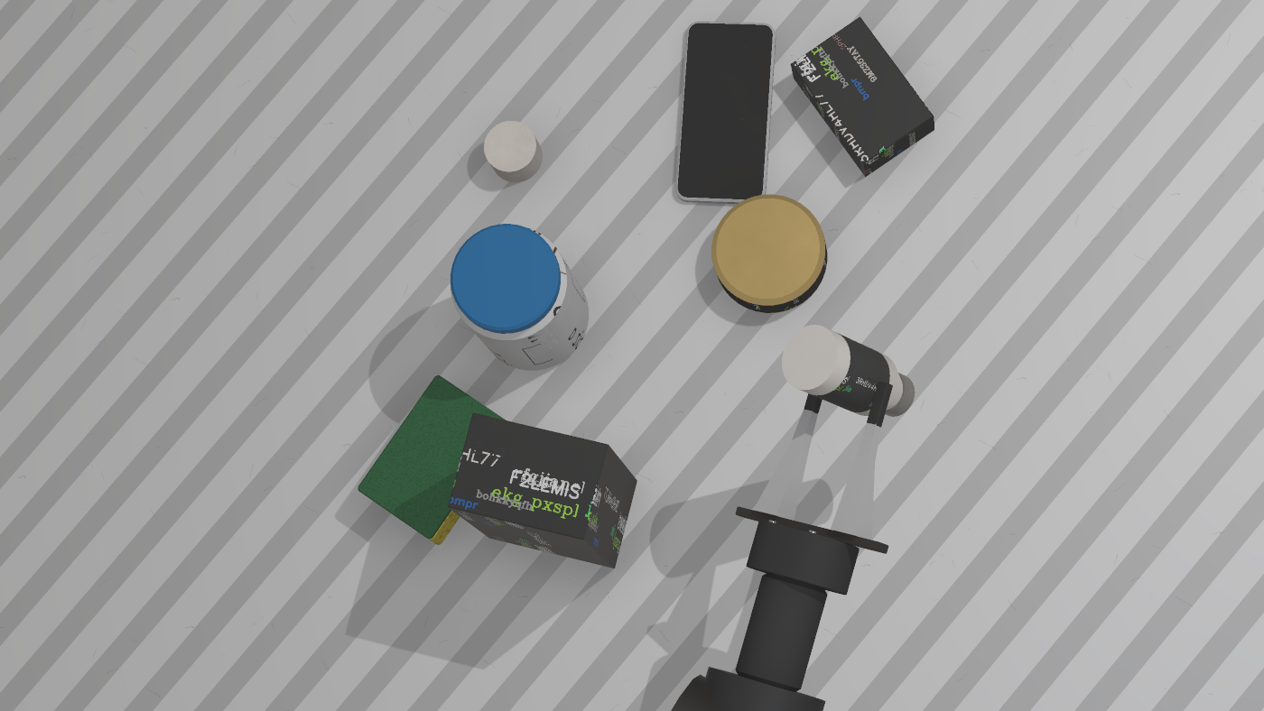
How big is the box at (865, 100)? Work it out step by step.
Real size ≈ 10.2 cm
Edges: (823, 41), (902, 151)
Size in the image = sqrt((902 - 823)^2 + (151 - 41)^2) = 135 px
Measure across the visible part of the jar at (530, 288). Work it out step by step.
Real size ≈ 8.2 cm
Edges: (471, 329), (566, 265)
Size in the image = sqrt((566 - 471)^2 + (329 - 265)^2) = 115 px
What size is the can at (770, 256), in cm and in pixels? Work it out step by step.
Real size ≈ 8.8 cm
Edges: (749, 199), (790, 308)
Size in the image = sqrt((790 - 749)^2 + (308 - 199)^2) = 116 px
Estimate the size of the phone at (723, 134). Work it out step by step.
Real size ≈ 14.2 cm
Edges: (719, 202), (731, 22)
Size in the image = sqrt((731 - 719)^2 + (202 - 22)^2) = 180 px
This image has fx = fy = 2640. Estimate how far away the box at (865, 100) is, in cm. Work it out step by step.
Distance = focal length * real size / size in the image = 2640 * 10.2 / 135 = 199.5 cm
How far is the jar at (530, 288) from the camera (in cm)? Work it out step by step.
Distance = focal length * real size / size in the image = 2640 * 8.2 / 115 = 188.2 cm
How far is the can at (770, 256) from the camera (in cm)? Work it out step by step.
Distance = focal length * real size / size in the image = 2640 * 8.8 / 116 = 200.3 cm
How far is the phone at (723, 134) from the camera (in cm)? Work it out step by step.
Distance = focal length * real size / size in the image = 2640 * 14.2 / 180 = 208.3 cm
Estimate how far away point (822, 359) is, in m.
1.727
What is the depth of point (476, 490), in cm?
181.2
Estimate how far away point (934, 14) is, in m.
2.012
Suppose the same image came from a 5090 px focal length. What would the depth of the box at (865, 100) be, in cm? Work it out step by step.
Distance = focal length * real size / size in the image = 5090 * 10.2 / 135 = 384.6 cm
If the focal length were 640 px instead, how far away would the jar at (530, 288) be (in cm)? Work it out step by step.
Distance = focal length * real size / size in the image = 640 * 8.2 / 115 = 45.6 cm
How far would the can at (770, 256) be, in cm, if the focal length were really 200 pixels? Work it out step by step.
Distance = focal length * real size / size in the image = 200 * 8.8 / 116 = 15.2 cm
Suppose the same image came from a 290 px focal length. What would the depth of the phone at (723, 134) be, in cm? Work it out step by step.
Distance = focal length * real size / size in the image = 290 * 14.2 / 180 = 22.9 cm
